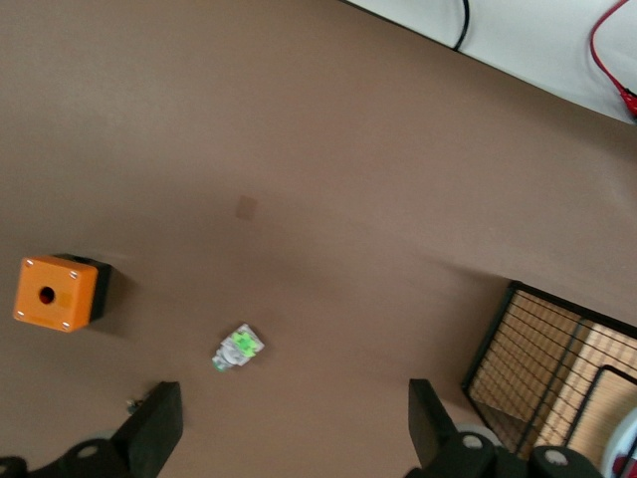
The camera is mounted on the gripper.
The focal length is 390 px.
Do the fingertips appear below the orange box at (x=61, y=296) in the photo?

yes

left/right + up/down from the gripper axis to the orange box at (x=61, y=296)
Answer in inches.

left by 11.9 inches, down by 1.1 inches

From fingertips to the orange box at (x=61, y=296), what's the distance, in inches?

16.6 inches

